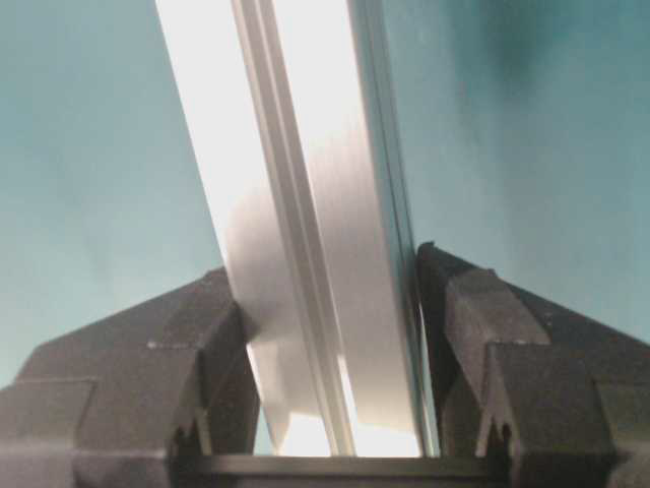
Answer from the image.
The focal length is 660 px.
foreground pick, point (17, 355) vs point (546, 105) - point (546, 105)
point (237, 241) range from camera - 12.1 centimeters
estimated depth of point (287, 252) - 12.1 centimeters
